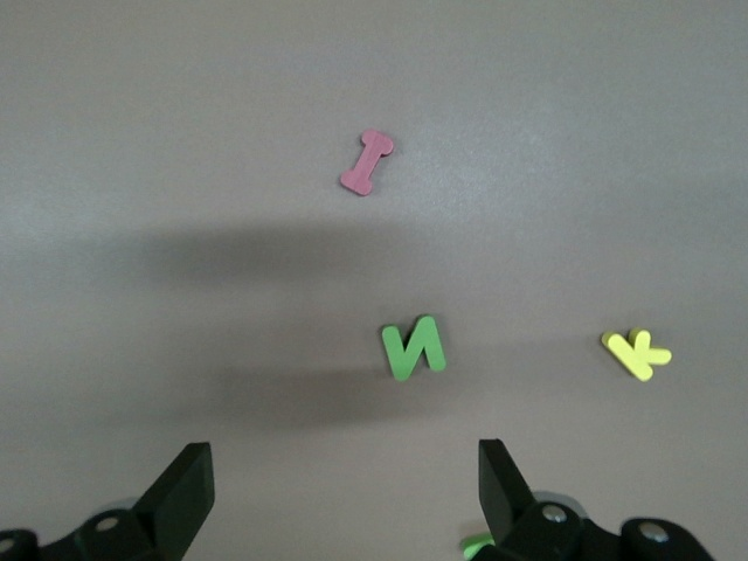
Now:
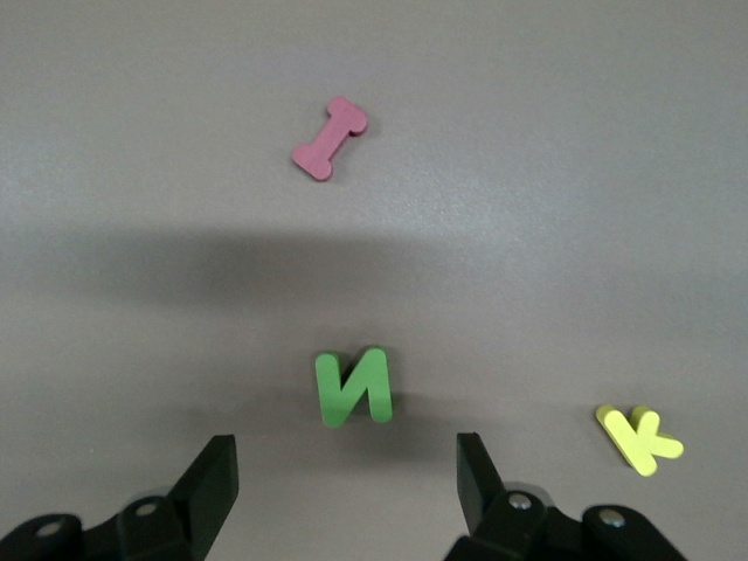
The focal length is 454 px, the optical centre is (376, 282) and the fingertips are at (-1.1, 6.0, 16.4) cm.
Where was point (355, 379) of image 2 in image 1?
[414, 342]
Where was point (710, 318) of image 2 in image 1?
[681, 251]
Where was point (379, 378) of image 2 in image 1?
[432, 338]
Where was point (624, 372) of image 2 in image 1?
[619, 304]
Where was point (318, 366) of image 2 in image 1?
[384, 336]
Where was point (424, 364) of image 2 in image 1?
[465, 322]
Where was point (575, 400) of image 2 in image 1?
[584, 331]
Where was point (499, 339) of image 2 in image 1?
[519, 294]
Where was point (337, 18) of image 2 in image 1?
[356, 67]
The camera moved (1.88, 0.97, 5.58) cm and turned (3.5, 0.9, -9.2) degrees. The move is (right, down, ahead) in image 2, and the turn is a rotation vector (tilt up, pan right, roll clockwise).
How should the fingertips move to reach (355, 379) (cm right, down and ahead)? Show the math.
Match in image 1: (414, 342)
Lens distortion: small
With the camera's turn undone = (414, 342) rotated by (-3.5, -0.9, 9.2) degrees = (395, 375)
Parallax in x = 395 - 355 = 40 px
Pixels from centre = 395 - 376 = 19 px
Depth = (focal length * move right - pixels from centre * move ahead) / parallax = (454 * 1.88 - 19 * 5.58) / 40 = (853.52 - 106.02) / 40 = 747.5 / 40 = 18.7 cm
Right of the camera = (x - centre x) * depth / focal length = (355 - 376) * 18.7 / 454 = -0.9 cm
Down from the camera = (y - centre y) * depth / focal length = (379 - 282) * 18.7 / 454 = 4.0 cm
Offset = (right, down, depth) - fingertips = (-0.9, 4.0, 18.7) - (-1.1, 6.0, 16.4) = (0.2, -2.0, 2.3) cm
Would the fingertips close on that exact spot? no
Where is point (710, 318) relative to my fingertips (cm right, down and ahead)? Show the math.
Match in image 1: (681, 251)
Lens distortion: small
With the camera's turn undone = (681, 251) rotated by (-3.5, -0.9, 9.2) degrees = (670, 327)
Parallax in x = 670 - 710 = -40 px
Pixels from centre = 670 - 376 = 294 px
Depth = (focal length * move right - pixels from centre * move ahead) / parallax = (454 * 1.88 - 294 * 5.58) / (-40) = (853.52 - 1640.52) / (-40) = -787 / (-40) = 19.7 cm
Right of the camera: about 14.7 cm
Down from the camera: about 1.6 cm
Offset = (right, down, depth) - fingertips = (14.7, 1.6, 19.7) - (-1.1, 6.0, 16.4) = (15.8, -4.4, 3.3) cm
Would the fingertips close on that exact spot? no
